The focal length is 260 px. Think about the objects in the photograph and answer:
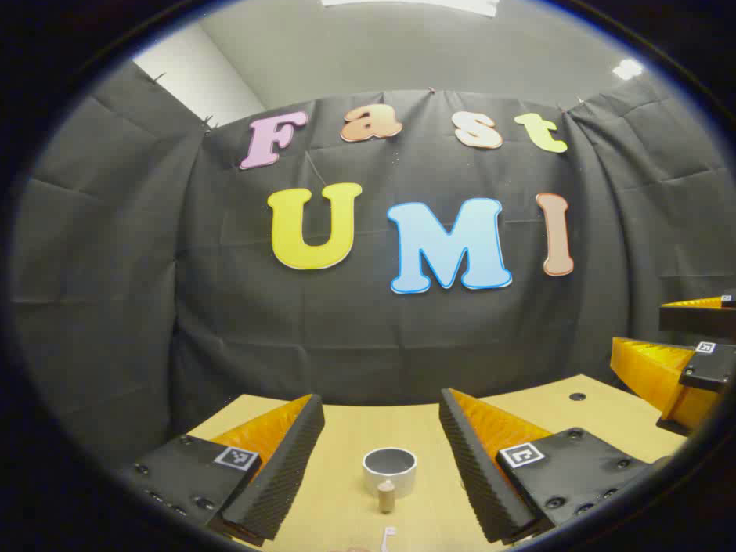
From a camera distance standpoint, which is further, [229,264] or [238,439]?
[229,264]

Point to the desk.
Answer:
[577, 413]

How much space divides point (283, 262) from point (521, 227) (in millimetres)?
728

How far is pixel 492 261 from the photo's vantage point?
643 millimetres

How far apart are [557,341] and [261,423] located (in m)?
0.842

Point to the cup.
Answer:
[389, 470]

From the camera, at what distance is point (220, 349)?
703mm

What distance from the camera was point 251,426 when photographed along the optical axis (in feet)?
0.288

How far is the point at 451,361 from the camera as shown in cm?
64.0

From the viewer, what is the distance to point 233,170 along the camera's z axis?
2.483 ft

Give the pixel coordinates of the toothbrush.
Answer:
(387,539)

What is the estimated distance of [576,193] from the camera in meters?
0.616

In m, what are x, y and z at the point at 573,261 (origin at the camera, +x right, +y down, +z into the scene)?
(0.662, -0.058, 0.609)

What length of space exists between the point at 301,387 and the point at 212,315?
1.299 feet

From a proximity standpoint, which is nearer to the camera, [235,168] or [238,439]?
[238,439]

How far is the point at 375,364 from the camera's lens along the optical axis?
665mm

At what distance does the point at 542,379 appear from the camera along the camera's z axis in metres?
0.603

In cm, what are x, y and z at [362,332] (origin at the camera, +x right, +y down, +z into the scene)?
(-1.7, 17.6, 67.4)

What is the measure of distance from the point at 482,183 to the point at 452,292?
15.78 inches
